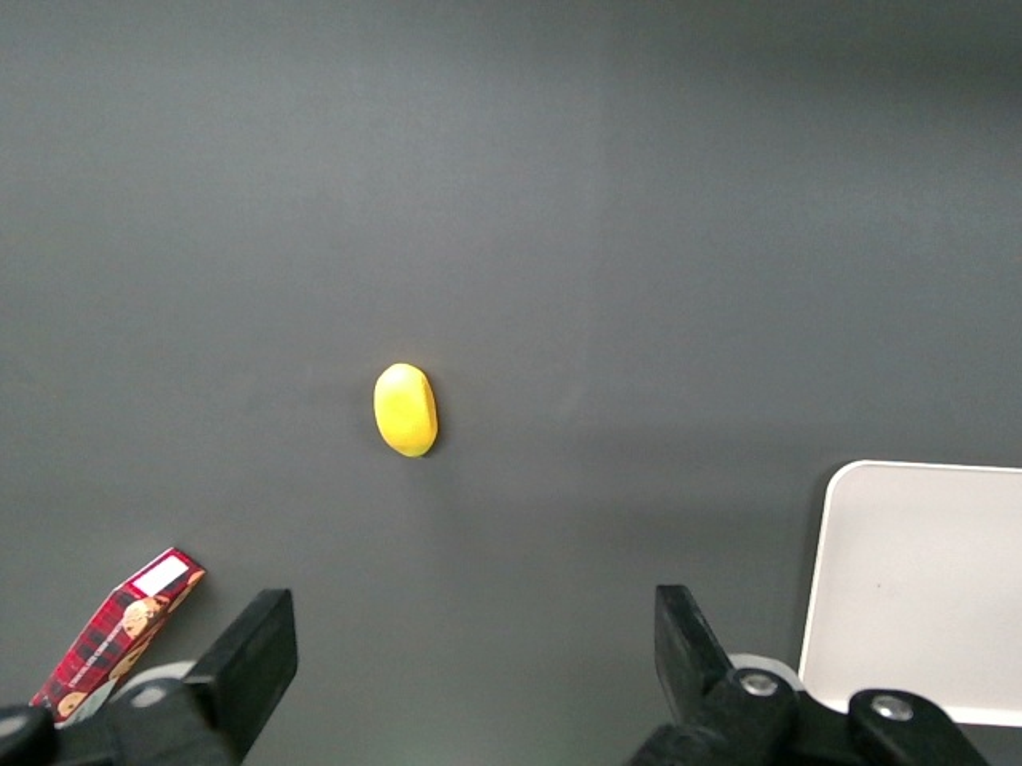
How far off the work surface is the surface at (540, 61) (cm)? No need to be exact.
approx. 0 cm
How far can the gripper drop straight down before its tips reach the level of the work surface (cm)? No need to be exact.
approx. 41 cm
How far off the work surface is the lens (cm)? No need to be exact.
approx. 56 cm
